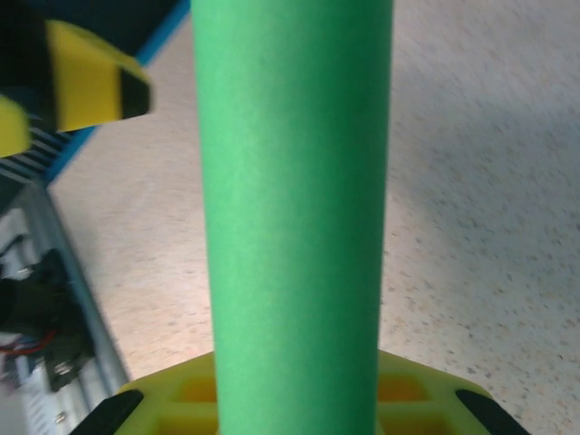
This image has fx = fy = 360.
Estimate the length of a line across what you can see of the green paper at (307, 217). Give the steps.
Actual span ≈ 2.4 cm
Edges: (206, 217), (382, 217)
Span in pixels = 382 - 206 = 176 px
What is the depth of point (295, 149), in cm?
4.2
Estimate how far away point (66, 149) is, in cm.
64.4
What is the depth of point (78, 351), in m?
0.389
